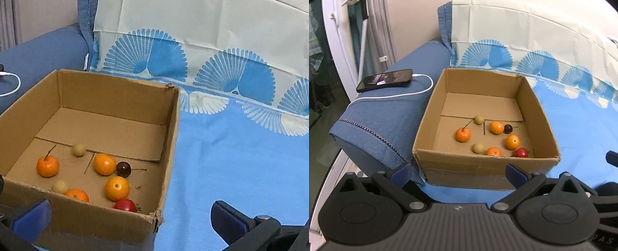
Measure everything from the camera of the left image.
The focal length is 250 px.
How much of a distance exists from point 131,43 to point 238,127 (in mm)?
416

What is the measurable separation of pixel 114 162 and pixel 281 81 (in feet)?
2.03

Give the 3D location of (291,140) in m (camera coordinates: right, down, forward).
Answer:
(0.393, 0.035, 0.631)

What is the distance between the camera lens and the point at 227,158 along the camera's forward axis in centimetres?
54.3

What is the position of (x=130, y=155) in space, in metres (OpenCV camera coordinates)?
(-0.046, 0.058, 0.472)

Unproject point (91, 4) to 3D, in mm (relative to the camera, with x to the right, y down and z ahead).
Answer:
(-203, -411, 748)

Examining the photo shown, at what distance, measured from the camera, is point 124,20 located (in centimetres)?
74.4

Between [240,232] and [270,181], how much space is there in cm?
45.6

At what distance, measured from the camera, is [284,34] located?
0.68 metres

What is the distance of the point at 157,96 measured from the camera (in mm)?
532

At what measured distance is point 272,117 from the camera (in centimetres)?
71.9

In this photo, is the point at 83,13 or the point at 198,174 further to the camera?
the point at 83,13

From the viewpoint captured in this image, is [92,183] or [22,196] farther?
[92,183]

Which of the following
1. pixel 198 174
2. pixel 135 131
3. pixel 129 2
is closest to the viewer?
pixel 198 174

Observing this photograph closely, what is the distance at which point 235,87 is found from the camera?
2.526 ft

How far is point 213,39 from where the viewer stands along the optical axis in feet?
2.39

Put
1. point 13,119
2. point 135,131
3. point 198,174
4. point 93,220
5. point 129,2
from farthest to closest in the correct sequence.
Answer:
point 129,2 → point 135,131 → point 198,174 → point 13,119 → point 93,220

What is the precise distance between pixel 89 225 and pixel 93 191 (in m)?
0.13

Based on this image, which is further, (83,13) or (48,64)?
(83,13)

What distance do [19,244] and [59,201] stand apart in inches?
7.78

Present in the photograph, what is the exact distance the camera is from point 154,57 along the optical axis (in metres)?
0.77

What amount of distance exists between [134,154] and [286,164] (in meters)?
0.37

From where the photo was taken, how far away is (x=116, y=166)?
1.366ft
